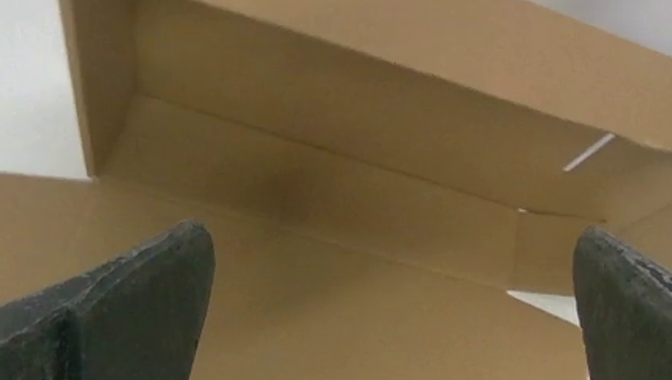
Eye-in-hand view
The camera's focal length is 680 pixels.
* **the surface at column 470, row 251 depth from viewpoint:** 42.4 centimetres
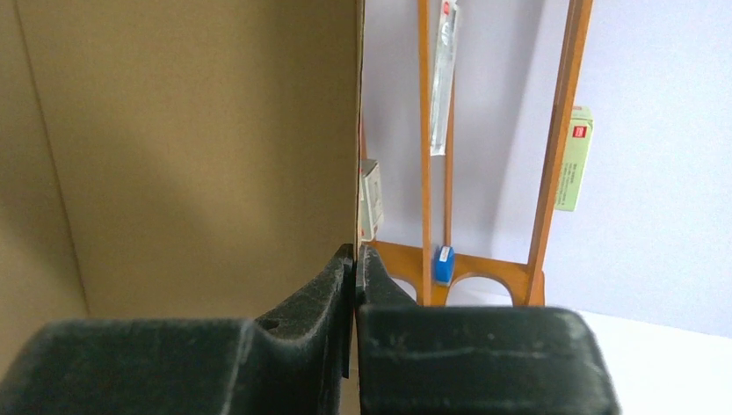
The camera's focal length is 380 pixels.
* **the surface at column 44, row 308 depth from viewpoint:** 21.5 centimetres
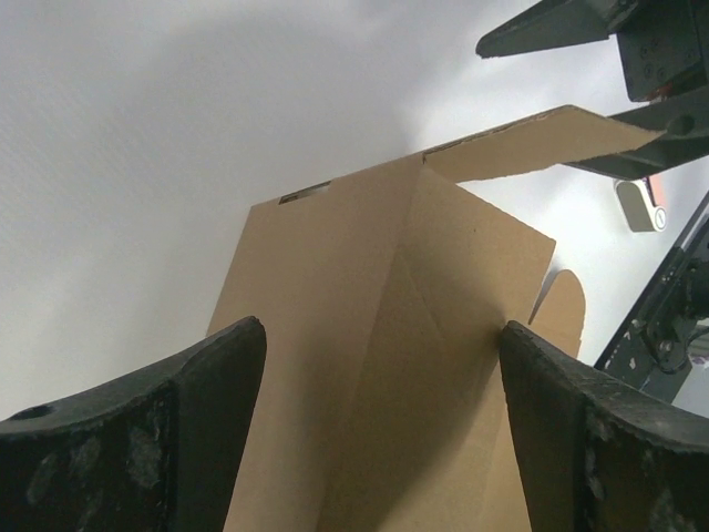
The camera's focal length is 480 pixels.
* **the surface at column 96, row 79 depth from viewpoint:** 24.5 centimetres
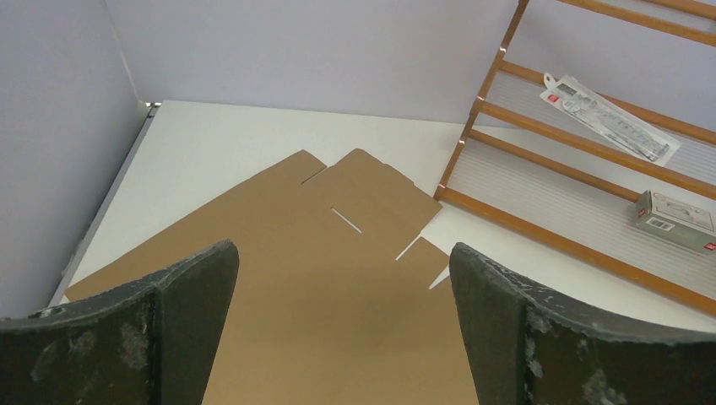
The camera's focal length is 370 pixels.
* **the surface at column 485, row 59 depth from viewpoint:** 59.4 centimetres
